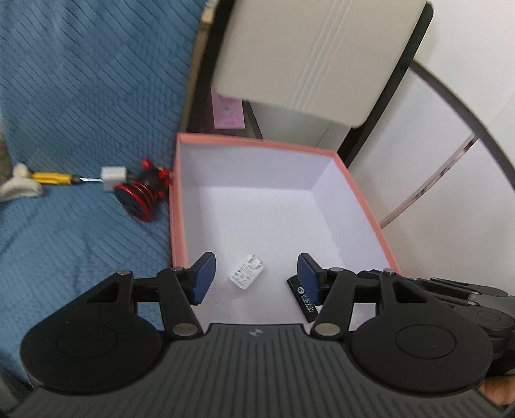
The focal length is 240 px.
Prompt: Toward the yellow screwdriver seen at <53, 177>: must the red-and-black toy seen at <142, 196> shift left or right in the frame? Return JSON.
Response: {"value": "left"}

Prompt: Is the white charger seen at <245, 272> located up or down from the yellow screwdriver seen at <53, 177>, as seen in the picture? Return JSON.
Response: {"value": "down"}

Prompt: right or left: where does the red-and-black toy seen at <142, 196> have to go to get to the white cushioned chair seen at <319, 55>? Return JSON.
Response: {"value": "right"}

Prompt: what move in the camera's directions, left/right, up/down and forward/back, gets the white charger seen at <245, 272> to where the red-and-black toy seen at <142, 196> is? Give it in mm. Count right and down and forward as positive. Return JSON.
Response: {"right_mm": -156, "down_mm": -101, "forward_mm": 18}

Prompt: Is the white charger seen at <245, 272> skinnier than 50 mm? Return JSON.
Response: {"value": true}

